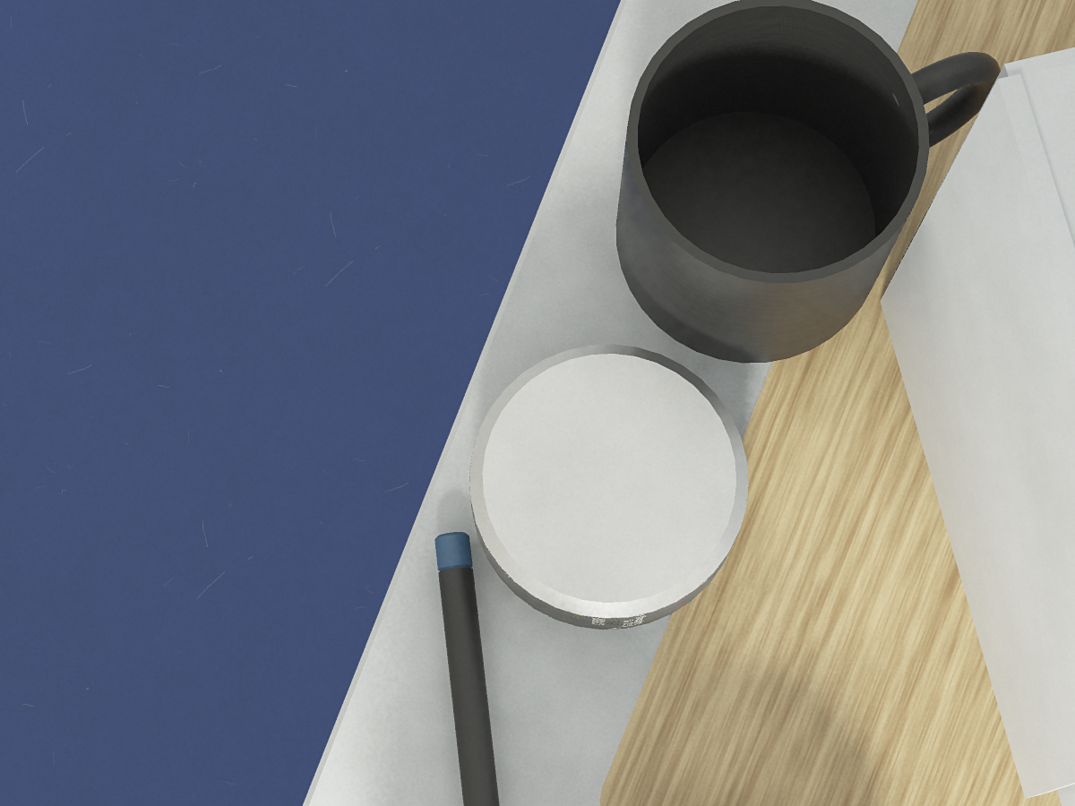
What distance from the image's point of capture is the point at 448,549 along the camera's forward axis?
760mm

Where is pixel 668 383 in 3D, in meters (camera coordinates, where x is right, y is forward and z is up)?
(0.040, 0.746, 0.006)

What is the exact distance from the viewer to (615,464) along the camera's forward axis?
0.741 metres

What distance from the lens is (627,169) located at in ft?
2.329

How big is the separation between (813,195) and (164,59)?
3.524 feet

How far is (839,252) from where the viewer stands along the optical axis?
0.788 meters

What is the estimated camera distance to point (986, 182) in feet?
2.043

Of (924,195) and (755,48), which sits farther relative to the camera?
(924,195)

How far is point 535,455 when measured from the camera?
741mm

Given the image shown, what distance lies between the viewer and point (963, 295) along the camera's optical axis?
676mm

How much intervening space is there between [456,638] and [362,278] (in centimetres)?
101.4

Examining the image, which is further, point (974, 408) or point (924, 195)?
point (924, 195)

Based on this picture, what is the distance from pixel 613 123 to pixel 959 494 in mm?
170

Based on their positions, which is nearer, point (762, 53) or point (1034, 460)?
point (1034, 460)

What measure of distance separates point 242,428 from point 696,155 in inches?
38.21

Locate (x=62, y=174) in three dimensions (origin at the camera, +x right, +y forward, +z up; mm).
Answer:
(-344, 1767, 166)

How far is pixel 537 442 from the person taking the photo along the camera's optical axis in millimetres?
742
